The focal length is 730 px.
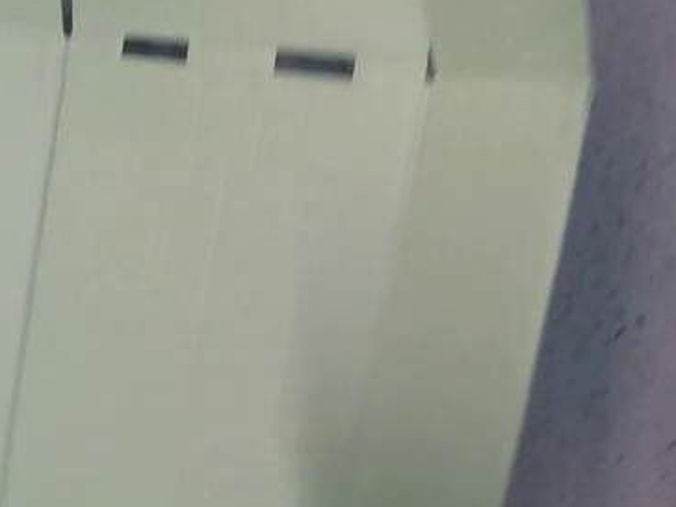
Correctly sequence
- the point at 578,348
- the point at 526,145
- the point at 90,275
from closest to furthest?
1. the point at 526,145
2. the point at 90,275
3. the point at 578,348

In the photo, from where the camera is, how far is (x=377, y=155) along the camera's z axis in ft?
0.55

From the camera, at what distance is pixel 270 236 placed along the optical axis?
179 millimetres

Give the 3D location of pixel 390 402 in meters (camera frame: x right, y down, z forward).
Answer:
(0.012, 0.034, 0.164)

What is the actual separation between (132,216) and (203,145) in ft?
0.09

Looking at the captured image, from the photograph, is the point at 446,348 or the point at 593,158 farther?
the point at 593,158

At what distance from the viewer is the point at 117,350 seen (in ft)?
0.64

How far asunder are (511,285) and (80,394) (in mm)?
120

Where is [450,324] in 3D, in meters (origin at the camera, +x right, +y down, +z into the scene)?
(0.024, 0.015, 0.156)

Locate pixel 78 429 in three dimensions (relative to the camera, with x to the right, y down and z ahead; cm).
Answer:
(-7.1, 4.8, 19.5)

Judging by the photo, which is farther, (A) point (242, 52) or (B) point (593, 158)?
(B) point (593, 158)

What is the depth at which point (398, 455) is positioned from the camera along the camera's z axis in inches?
6.39

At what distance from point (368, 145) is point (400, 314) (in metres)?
0.04

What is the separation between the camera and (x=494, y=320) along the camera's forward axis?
15.1 cm

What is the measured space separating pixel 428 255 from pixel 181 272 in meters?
0.07

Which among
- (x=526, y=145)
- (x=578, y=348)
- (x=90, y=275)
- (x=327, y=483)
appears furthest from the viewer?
(x=578, y=348)

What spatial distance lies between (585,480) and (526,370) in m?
0.13

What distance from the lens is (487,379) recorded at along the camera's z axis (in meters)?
0.15

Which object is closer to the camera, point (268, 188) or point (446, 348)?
point (446, 348)

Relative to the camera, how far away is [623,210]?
0.889 ft

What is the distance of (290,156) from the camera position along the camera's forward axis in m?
0.18

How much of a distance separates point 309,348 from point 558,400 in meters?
0.12

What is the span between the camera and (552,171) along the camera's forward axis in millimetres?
145
